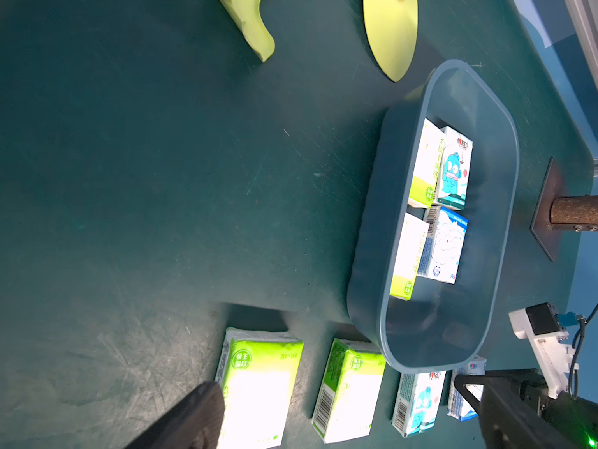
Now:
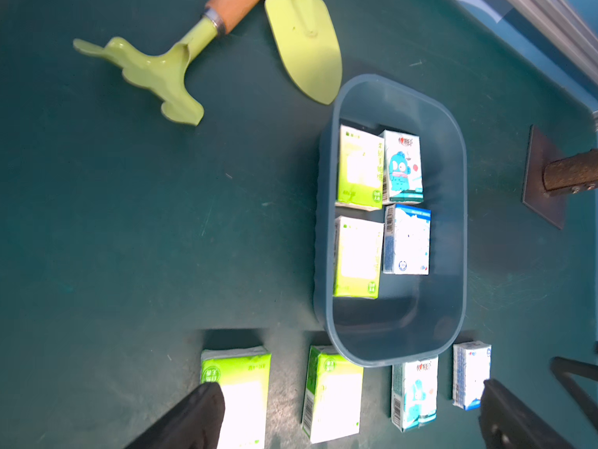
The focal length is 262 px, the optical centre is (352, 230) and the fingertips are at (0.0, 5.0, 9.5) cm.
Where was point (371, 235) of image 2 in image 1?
[418, 234]
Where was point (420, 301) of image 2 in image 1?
[439, 308]
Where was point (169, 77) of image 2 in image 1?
out of view
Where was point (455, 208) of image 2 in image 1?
[488, 223]
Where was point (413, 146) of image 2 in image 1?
[467, 150]
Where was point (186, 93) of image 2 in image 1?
[259, 18]
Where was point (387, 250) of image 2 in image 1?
[424, 251]
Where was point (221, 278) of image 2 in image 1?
[258, 248]
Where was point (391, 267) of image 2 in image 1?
[425, 271]
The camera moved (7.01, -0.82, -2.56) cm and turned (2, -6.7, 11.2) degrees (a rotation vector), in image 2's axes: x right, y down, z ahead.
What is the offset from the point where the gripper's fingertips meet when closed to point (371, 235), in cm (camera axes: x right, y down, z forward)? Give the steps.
Same point in image 1: (418, 234)
Lens distortion: small
Without the rotation = (418, 234) rotated by (-2, 6.7, -11.2) degrees = (452, 227)
Parallax in x = 452 − 371 = 81 px
Pixels from centre = 452 − 352 = 100 px
Depth = (focal length × move right − pixels from centre × move ahead) ÷ parallax = (262 × 7.01 − 100 × (-2.56)) ÷ 81 = (1836.62 − (-256)) ÷ 81 = 2092.62 ÷ 81 = 25.8 cm
Right of the camera = (x − centre x) × depth ÷ focal length = (371 − 352) × 25.8 ÷ 262 = 1.9 cm
Down from the camera = (y − centre y) × depth ÷ focal length = (235 − 230) × 25.8 ÷ 262 = 0.5 cm
Offset = (right, down, depth) − fingertips = (1.9, 0.5, 25.8) − (0.0, 5.0, 9.5) = (1.9, -4.5, 16.3) cm
Would closing now pinch that exact spot? no
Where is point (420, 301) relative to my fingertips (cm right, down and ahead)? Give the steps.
Same point in image 1: (439, 308)
Lens distortion: small
Without the rotation = (439, 308) rotated by (-2, 6.7, -11.2) degrees = (491, 300)
Parallax in x = 491 − 420 = 71 px
Pixels from centre = 491 − 352 = 139 px
Depth = (focal length × move right − pixels from centre × move ahead) ÷ parallax = (262 × 7.01 − 139 × (-2.56)) ÷ 71 = (1836.62 − (-355.84)) ÷ 71 = 2192.46 ÷ 71 = 30.9 cm
Right of the camera ≈ 8.0 cm
Down from the camera ≈ 7.8 cm
Offset = (right, down, depth) − fingertips = (8.0, 7.8, 30.9) − (0.0, 5.0, 9.5) = (8.0, 2.8, 21.4) cm
Would closing now pinch that exact spot? no
